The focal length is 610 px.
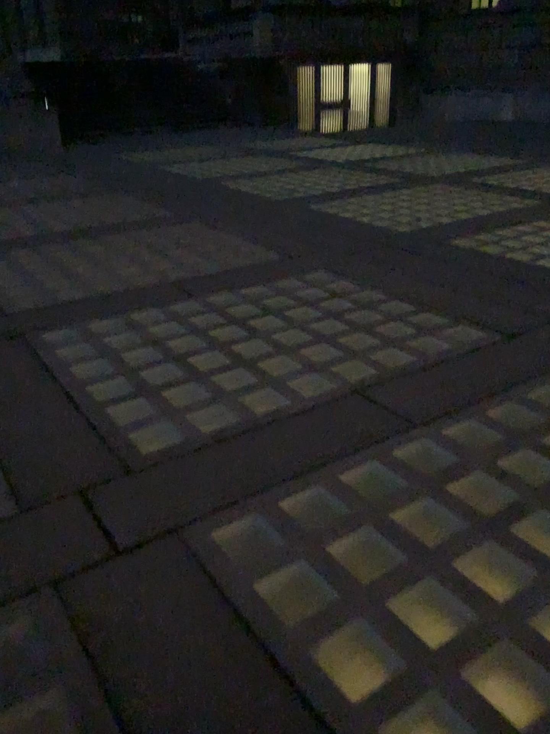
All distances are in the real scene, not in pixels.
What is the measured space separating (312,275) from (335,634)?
323cm

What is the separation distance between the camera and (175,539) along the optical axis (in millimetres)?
1983

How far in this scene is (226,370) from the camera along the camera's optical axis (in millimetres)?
3162

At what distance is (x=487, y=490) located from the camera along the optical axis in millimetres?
2182

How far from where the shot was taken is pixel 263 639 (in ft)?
5.31

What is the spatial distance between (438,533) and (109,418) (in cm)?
149

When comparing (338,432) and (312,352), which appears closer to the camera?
(338,432)

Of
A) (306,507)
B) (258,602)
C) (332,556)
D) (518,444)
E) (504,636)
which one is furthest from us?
(518,444)

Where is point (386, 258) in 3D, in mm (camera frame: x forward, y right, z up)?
(4957, 917, 819)

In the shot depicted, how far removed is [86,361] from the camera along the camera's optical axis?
10.7ft

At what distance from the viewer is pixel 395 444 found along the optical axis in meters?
2.48

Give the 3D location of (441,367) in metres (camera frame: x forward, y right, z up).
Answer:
(3.13, 0.86, -0.04)

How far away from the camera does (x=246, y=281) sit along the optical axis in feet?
14.6

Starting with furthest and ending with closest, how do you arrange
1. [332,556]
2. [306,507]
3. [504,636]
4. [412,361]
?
[412,361], [306,507], [332,556], [504,636]

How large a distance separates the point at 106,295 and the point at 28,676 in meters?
3.01

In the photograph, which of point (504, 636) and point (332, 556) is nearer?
point (504, 636)

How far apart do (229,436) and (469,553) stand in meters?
1.08

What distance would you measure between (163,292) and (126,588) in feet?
9.03

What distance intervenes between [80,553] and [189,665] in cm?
57

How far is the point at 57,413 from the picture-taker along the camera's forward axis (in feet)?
9.09

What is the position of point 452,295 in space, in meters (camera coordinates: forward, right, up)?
(4.13, 1.21, 0.43)

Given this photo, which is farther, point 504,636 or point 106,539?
point 106,539

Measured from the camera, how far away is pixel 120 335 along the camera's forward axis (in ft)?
11.8
